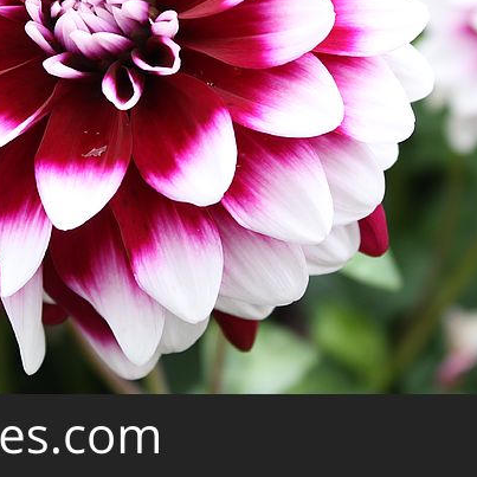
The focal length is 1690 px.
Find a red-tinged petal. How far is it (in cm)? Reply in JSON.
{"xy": [15, 216], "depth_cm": 29.6}
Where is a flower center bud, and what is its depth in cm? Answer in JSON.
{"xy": [102, 28], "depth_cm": 30.2}
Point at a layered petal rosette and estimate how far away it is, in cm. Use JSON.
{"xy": [144, 66], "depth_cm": 29.8}
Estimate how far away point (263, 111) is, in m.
0.294
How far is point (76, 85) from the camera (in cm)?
30.9
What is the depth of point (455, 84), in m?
0.412
